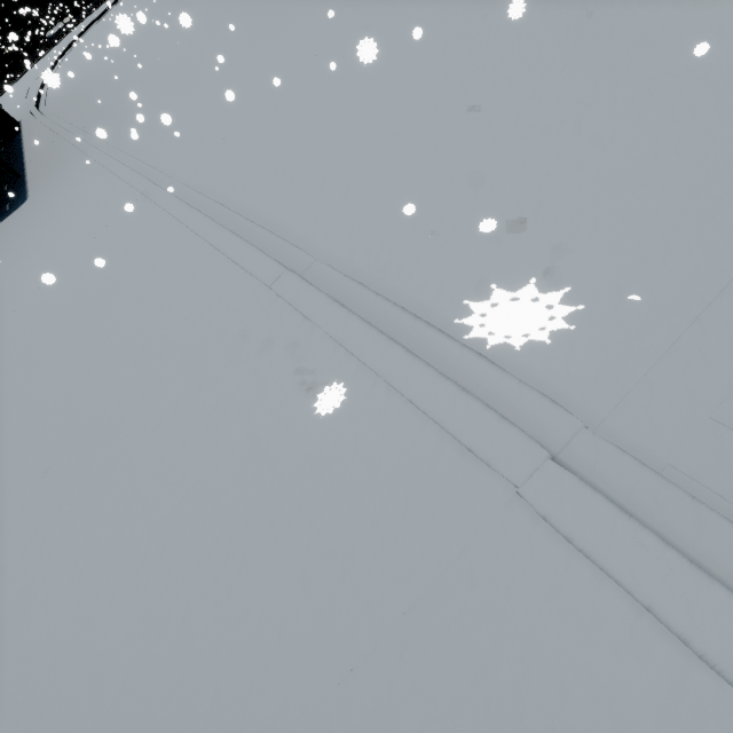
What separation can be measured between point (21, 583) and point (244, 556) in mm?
2772

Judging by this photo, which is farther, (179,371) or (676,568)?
(179,371)

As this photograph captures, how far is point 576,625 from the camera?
208 centimetres

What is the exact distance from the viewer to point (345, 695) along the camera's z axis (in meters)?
2.33

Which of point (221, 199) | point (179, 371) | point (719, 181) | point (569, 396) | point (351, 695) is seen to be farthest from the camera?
point (221, 199)

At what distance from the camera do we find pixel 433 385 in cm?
310

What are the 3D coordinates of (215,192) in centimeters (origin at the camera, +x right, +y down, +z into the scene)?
(-296, -341, 720)

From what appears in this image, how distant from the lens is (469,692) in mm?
2123

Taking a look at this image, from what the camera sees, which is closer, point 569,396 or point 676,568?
point 676,568

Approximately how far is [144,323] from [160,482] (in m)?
2.66

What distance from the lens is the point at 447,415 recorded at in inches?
115

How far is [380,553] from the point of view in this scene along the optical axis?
2641 millimetres

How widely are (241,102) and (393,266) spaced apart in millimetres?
8022

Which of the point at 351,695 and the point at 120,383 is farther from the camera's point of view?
the point at 120,383

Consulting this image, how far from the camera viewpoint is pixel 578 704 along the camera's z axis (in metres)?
1.93

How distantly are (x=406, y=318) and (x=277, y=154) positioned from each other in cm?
522

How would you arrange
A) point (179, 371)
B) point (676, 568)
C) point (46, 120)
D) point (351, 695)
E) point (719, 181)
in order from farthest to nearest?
point (46, 120) > point (179, 371) > point (719, 181) > point (351, 695) > point (676, 568)

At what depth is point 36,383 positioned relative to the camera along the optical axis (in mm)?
5707

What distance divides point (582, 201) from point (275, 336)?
11.7 feet

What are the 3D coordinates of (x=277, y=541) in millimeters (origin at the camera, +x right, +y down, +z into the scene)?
(-722, 1420, 2980)

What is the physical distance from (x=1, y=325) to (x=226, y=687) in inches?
333

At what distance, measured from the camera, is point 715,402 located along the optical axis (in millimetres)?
2562

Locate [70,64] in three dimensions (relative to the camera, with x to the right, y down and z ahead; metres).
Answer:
(-21.33, -21.74, 26.41)
